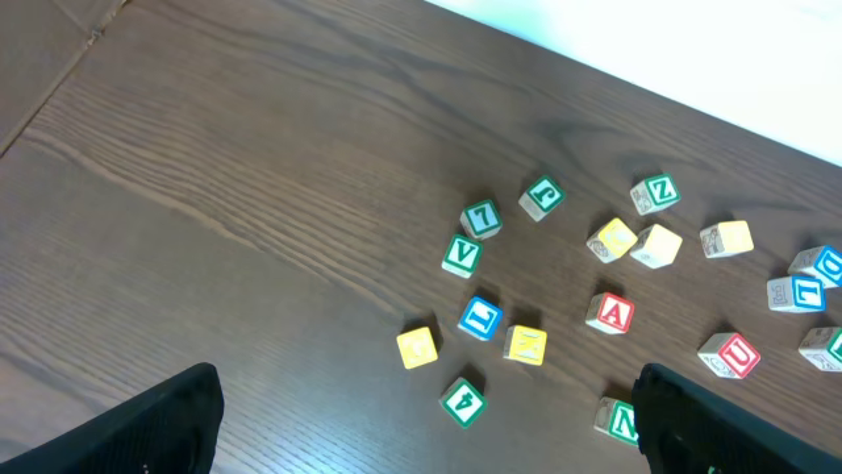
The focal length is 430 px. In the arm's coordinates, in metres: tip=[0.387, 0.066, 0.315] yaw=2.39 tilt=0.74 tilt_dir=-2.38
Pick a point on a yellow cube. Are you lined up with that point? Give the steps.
Yellow cube: at (416, 344)
Going straight down, the gripper lands at: (404, 368)
Error right in the image ≈ 0.009 m
Error up in the image ≈ 0.021 m
Image right, in the arm's axes = (cos(yaw), sin(yaw)) = (cos(2.39), sin(2.39)) = (-0.731, 0.683)
Image up, in the arm's axes = (-sin(yaw), cos(yaw)) = (-0.683, -0.731)
Move = error right × image right + error up × image up = 0.009 × (-0.731, 0.683) + 0.021 × (-0.683, -0.731) = (-0.021, -0.009) m
Target = tip + move = (0.387, 0.066) + (-0.021, -0.009) = (0.366, 0.057) m
Distance to move = √((-0.021)² + (-0.009)²) = 0.023 m
Lined up (within 0.02 m)? 0.023 ≥ 0.02, so no
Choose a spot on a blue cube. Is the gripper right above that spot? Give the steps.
Blue cube: at (483, 315)
Going straight down, the gripper lands at: (404, 368)
Error right in the image ≈ 0.070 m
Error up in the image ≈ 0.046 m
Image right, in the arm's axes = (cos(yaw), sin(yaw)) = (cos(2.39), sin(2.39)) = (-0.731, 0.683)
Image up, in the arm's axes = (-sin(yaw), cos(yaw)) = (-0.683, -0.731)
Move = error right × image right + error up × image up = 0.070 × (-0.731, 0.683) + 0.046 × (-0.683, -0.731) = (-0.083, 0.014) m
Target = tip + move = (0.387, 0.066) + (-0.083, 0.014) = (0.304, 0.080) m
Distance to move = √((-0.083)² + 0.014²) = 0.084 m
Lined up (within 0.02 m)? 0.084 ≥ 0.02, so no
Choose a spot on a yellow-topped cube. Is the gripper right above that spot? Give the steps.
Yellow-topped cube: at (612, 241)
Going straight down, the gripper lands at: (404, 368)
Error right in the image ≈ 0.197 m
Error up in the image ≈ 0.117 m
Image right, in the arm's axes = (cos(yaw), sin(yaw)) = (cos(2.39), sin(2.39)) = (-0.731, 0.683)
Image up, in the arm's axes = (-sin(yaw), cos(yaw)) = (-0.683, -0.731)
Move = error right × image right + error up × image up = 0.197 × (-0.731, 0.683) + 0.117 × (-0.683, -0.731) = (-0.224, 0.049) m
Target = tip + move = (0.387, 0.066) + (-0.224, 0.049) = (0.163, 0.115) m
Distance to move = √((-0.224)² + 0.049²) = 0.229 m
Lined up (within 0.02 m)? 0.229 ≥ 0.02, so no
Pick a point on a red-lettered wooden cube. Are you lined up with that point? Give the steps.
Red-lettered wooden cube: at (729, 354)
Going straight down, the gripper lands at: (404, 368)
Error right in the image ≈ 0.295 m
Error up in the image ≈ 0.012 m
Image right, in the arm's axes = (cos(yaw), sin(yaw)) = (cos(2.39), sin(2.39)) = (-0.731, 0.683)
Image up, in the arm's axes = (-sin(yaw), cos(yaw)) = (-0.683, -0.731)
Move = error right × image right + error up × image up = 0.295 × (-0.731, 0.683) + 0.012 × (-0.683, -0.731) = (-0.224, 0.193) m
Target = tip + move = (0.387, 0.066) + (-0.224, 0.193) = (0.163, 0.259) m
Distance to move = √((-0.224)² + 0.193²) = 0.296 m
Lined up (within 0.02 m)? 0.296 ≥ 0.02, so no
